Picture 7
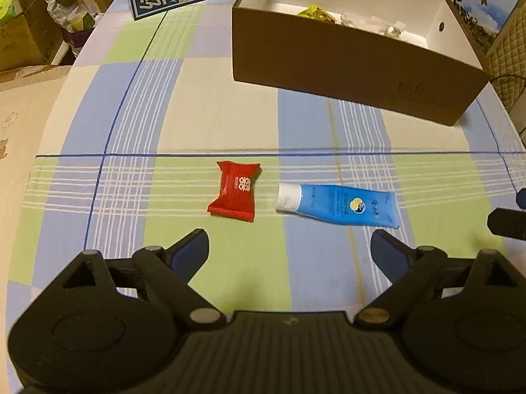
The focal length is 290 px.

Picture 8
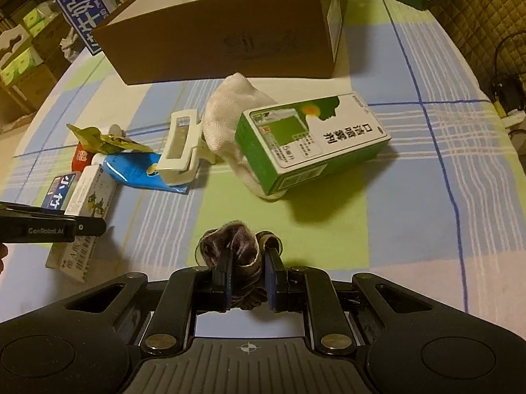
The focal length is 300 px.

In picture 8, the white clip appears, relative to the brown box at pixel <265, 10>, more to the left.
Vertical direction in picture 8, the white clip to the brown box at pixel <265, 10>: up.
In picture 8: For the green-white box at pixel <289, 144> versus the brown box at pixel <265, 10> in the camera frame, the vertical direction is down.
